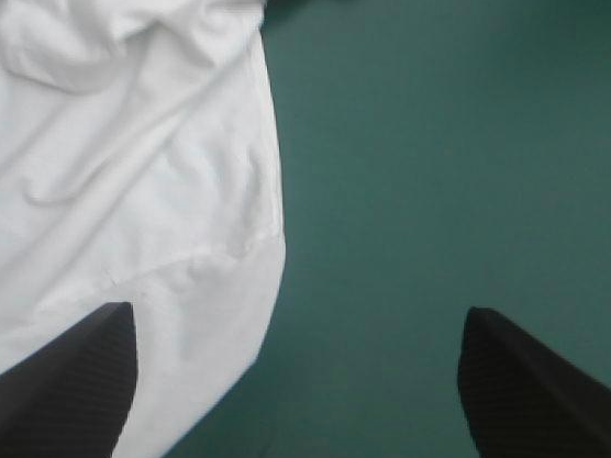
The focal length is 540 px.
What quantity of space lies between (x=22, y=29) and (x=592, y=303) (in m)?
0.431

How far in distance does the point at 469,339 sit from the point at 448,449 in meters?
0.264

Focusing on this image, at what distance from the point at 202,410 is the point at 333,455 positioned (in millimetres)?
84

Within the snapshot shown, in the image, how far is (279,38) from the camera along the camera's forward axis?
0.392m

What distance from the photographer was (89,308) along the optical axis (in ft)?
1.082

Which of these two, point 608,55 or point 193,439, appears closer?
point 193,439

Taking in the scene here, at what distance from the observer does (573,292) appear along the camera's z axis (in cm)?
38.4

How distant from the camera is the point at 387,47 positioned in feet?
1.326

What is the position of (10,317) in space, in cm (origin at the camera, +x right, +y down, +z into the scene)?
(-17.4, 5.2, 32.3)

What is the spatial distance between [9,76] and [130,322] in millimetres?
305

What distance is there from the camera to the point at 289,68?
0.388 meters

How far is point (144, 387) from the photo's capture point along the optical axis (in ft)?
1.069

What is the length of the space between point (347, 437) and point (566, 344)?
0.161 metres

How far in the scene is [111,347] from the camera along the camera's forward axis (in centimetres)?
10.6

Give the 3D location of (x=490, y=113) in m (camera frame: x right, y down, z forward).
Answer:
(0.138, -0.086, 0.405)

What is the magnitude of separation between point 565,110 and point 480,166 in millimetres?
86

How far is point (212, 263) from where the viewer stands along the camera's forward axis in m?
0.350

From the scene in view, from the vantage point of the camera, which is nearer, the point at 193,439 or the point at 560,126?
the point at 193,439

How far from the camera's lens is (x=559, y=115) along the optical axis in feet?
1.356

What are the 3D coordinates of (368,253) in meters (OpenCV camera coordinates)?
(0.043, 0.016, 0.368)

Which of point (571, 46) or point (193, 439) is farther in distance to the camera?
point (571, 46)
